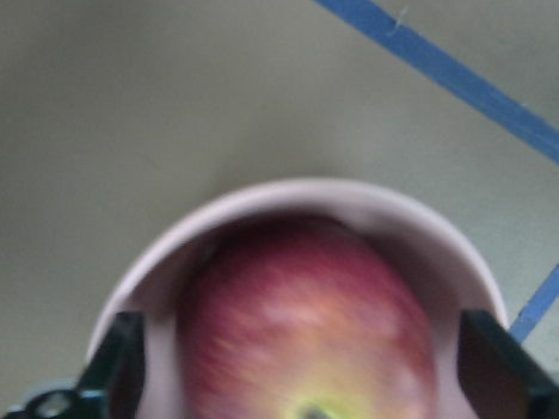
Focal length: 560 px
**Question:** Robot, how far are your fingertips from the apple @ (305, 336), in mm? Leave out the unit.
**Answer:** 18

